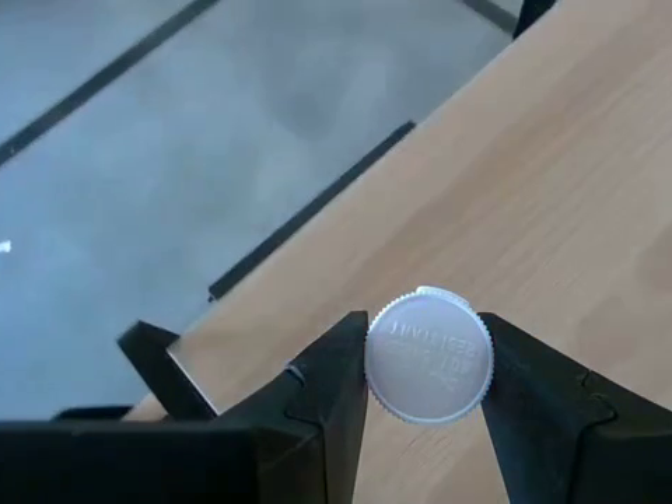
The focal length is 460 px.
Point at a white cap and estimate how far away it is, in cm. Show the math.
Pixel: (426, 356)
Edge pixels: (429, 291), (429, 422)
Span in the image = 422 − 291 = 131 px
Actual span ≈ 2.5 cm
Distance = focal length × actual span / span in the image = 460 × 2.5 / 131 = 8.8 cm
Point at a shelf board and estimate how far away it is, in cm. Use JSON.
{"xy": [625, 182], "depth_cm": 20.9}
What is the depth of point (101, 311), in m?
1.223
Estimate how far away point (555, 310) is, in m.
0.191
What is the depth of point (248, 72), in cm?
143.9
